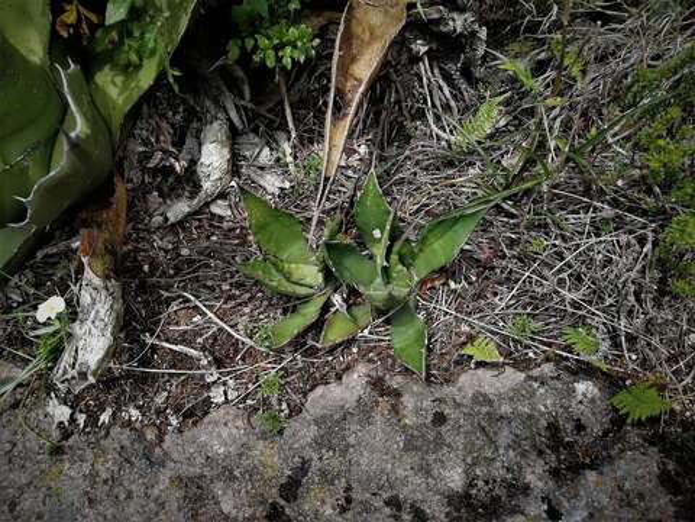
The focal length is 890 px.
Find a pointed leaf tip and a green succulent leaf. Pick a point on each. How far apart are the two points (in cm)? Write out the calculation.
Pointed leaf tip: pixel (374, 218), depth ≈ 92.8 cm
Green succulent leaf: pixel (453, 232), depth ≈ 89.0 cm
Offset across the image ≈ 8.0 cm
Depth offset = 92.8 - 89.0 = 3.8 cm
Distance = √(offset across the image² + depth offset²) = √(8.0² + 3.8²) = 8.9 cm
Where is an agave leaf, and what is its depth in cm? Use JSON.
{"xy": [73, 152], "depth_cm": 79.2}
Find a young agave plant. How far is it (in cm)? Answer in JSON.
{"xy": [358, 268], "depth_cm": 90.9}
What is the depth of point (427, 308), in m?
0.93
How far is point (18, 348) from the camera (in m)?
0.93
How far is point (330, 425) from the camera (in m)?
0.85
